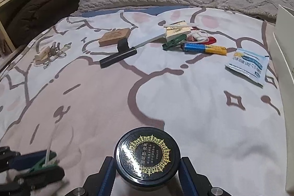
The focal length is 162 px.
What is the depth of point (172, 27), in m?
0.30
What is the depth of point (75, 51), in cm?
38.0
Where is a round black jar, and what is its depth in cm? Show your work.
Position in the image: (147, 156)
Opposite edges: (127, 132), (166, 182)
Apparent size = √((166 - 127)² + (182 - 132)²) = 63 px
Physical size ≈ 4.6 cm
Depth = focal length × physical size / apparent size = 162 × 4.6 / 63 = 11.8 cm
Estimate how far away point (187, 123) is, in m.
0.18
